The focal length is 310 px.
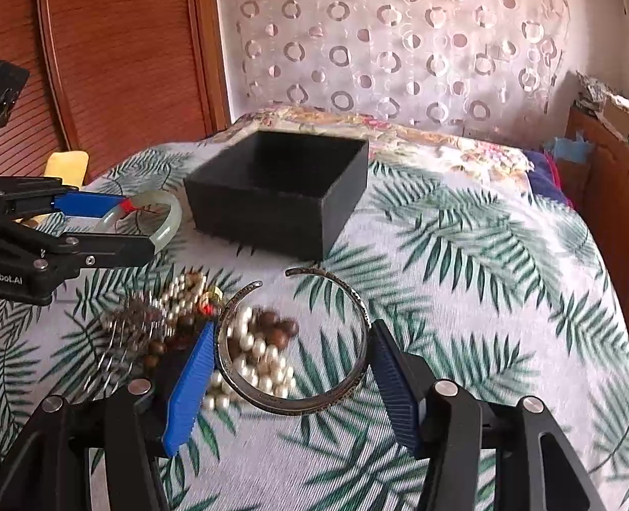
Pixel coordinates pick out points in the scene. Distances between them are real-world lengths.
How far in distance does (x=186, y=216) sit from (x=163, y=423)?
0.876 feet

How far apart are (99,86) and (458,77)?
1.893 m

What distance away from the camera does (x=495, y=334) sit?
0.181 m

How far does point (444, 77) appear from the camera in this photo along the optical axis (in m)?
1.606

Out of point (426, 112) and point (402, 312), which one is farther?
point (426, 112)

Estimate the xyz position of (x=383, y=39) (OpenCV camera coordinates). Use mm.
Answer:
(457, -1333, 1577)

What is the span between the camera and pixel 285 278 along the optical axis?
230 millimetres

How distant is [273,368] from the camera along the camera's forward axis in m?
0.162

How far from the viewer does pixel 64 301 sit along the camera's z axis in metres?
0.209

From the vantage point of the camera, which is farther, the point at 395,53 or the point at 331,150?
the point at 395,53

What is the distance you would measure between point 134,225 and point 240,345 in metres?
0.213

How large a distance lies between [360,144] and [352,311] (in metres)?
0.165

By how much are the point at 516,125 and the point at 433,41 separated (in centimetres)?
74.8

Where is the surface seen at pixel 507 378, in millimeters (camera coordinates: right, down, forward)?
(120, 76, 156)

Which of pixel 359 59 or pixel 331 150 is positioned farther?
pixel 359 59

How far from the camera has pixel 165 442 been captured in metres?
0.060

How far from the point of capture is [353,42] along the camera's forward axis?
1650mm

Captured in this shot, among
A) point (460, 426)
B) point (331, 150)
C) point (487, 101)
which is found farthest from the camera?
point (487, 101)

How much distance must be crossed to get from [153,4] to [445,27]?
62.61 inches

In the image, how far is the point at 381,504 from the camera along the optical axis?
111 millimetres

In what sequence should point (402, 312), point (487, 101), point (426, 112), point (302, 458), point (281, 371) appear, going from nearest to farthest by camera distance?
point (302, 458) → point (281, 371) → point (402, 312) → point (487, 101) → point (426, 112)

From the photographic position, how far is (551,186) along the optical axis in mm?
907

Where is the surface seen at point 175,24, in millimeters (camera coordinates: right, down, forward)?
(-544, -931, 909)
